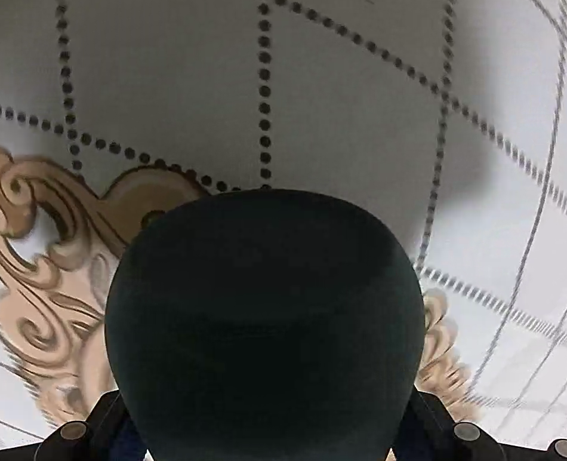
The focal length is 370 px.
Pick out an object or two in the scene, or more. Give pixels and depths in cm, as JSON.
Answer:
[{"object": "dark teal cup", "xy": [265, 357], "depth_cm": 6.2}, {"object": "patterned tablecloth", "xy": [211, 34], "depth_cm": 9.1}]

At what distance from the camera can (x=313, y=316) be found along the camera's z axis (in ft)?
0.21

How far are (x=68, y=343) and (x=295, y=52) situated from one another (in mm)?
149

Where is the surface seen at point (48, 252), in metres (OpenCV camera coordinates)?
(-0.088, 0.007, 0.117)

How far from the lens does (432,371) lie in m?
0.18

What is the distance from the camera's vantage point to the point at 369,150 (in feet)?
0.37

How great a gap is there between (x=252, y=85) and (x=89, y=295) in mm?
99

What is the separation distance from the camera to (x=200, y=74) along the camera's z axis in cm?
9.6

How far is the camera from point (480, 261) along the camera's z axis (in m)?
0.14

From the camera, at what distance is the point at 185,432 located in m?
0.06

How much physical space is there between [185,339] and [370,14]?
0.10m

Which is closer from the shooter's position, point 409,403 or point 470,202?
point 409,403

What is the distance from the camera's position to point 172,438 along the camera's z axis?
0.06 metres

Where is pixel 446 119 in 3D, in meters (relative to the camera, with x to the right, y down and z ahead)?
(0.054, -0.038, 0.110)

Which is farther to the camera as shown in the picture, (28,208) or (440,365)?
(440,365)

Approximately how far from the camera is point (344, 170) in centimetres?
11.6

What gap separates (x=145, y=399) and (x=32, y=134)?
90 mm

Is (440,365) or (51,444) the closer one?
(51,444)
